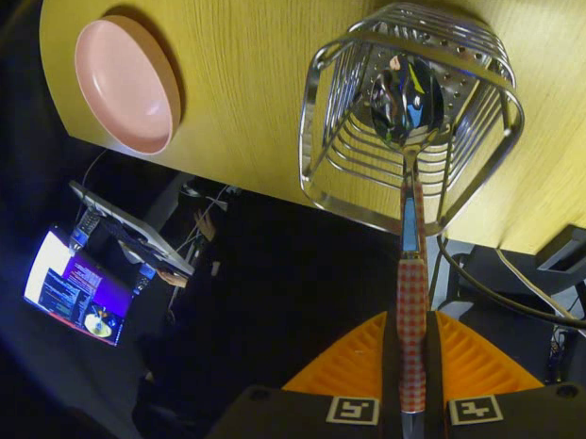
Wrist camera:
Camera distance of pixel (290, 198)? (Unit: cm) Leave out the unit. 37.3
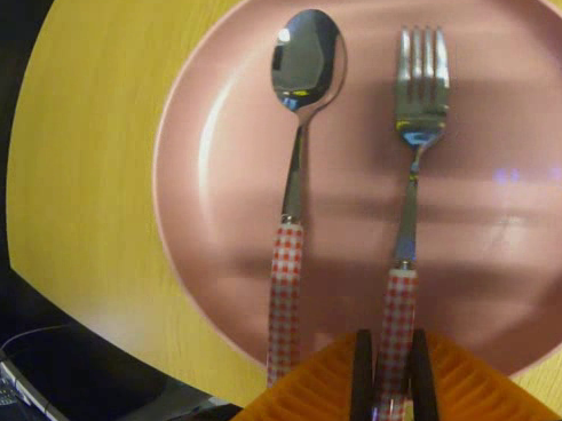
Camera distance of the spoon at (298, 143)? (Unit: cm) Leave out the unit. 16.7
